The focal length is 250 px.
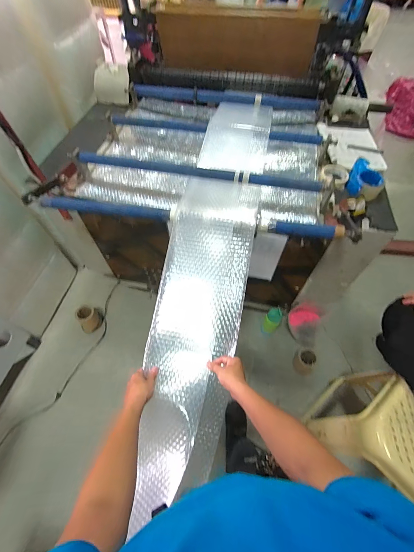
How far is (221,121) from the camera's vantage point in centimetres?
98.5

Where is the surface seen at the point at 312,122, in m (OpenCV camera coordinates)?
(0.464, -0.674, 1.109)

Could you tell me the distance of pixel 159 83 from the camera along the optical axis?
3.921ft

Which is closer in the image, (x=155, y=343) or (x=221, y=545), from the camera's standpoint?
(x=221, y=545)

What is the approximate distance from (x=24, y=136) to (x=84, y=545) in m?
1.246

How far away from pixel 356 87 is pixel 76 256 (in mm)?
1758

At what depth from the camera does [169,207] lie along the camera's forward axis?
87.0 cm

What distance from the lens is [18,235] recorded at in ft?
3.918

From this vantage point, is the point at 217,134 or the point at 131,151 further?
the point at 131,151

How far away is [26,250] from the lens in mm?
1255

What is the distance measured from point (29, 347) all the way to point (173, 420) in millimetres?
1160

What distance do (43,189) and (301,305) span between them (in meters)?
1.170

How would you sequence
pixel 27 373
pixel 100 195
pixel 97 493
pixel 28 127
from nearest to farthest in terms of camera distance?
pixel 97 493
pixel 100 195
pixel 28 127
pixel 27 373

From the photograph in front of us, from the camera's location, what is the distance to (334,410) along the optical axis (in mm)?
1146

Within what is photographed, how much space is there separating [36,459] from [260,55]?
6.669ft

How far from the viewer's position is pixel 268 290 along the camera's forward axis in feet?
4.228

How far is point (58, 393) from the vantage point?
1290mm

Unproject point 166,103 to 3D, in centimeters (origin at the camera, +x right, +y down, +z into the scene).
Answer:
(-19.6, -82.9, 121.9)

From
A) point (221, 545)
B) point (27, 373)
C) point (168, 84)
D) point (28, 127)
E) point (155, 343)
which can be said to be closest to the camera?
point (221, 545)

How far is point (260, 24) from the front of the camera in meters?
1.012

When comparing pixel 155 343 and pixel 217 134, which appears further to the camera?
pixel 217 134

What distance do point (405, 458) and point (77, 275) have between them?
1.698m

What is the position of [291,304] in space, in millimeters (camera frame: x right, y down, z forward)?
(422, 144, 1262)
